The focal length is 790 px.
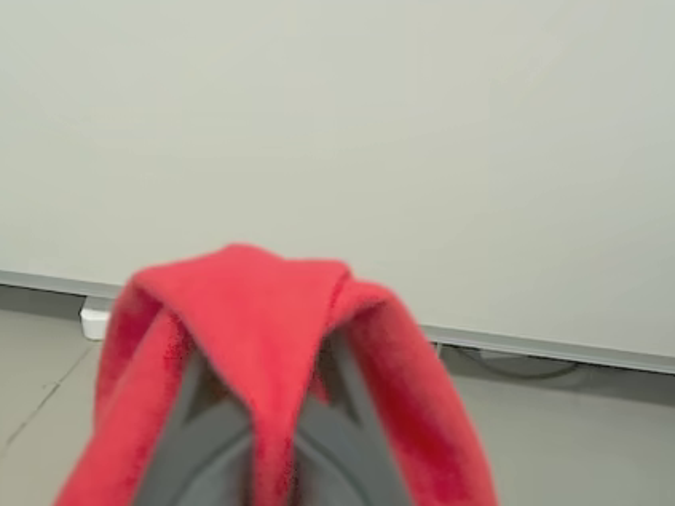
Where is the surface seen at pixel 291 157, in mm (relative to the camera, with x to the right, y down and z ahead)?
(-46, -90, 741)

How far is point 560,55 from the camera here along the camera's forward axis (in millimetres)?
637

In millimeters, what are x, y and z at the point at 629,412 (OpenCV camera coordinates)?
(300, 166, 826)

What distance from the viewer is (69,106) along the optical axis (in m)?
0.766

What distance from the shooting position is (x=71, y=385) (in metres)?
0.857

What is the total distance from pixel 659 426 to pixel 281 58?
0.524m

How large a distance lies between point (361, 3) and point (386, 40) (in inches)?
1.45

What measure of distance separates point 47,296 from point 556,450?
650 millimetres

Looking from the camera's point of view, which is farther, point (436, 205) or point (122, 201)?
point (122, 201)

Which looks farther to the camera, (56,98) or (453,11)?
(56,98)

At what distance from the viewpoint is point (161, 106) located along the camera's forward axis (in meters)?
0.742

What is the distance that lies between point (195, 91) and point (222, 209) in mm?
128

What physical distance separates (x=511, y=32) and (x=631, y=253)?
23.2cm

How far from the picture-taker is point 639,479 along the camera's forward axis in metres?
0.752

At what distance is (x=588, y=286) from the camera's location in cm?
74.9

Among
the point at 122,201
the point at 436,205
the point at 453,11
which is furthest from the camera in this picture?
the point at 122,201

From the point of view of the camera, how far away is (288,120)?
72.0 cm

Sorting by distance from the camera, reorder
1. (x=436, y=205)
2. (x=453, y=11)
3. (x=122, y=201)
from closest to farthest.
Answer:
(x=453, y=11) → (x=436, y=205) → (x=122, y=201)

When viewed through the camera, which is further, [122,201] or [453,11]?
[122,201]

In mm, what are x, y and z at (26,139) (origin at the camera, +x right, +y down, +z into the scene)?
(-329, -119, 801)

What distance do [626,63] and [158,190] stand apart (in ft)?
1.481

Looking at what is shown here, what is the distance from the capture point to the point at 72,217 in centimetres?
84.4

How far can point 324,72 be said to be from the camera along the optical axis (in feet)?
2.257
